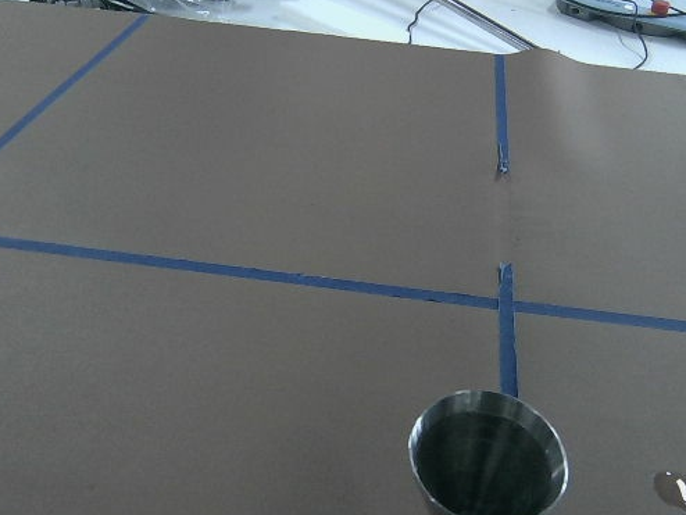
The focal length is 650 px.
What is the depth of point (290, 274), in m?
0.42
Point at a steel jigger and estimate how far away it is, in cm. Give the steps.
Position in the image: (488, 458)
Edge pixels: (421, 490), (555, 501)
Size in the image = √((555 - 421)² + (501 - 490)²) = 134 px
True size ≈ 4.3 cm
Depth = focal length × true size / size in the image = 650 × 4.3 / 134 = 20.9 cm
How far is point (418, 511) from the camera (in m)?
0.30
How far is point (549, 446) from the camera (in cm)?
20.2
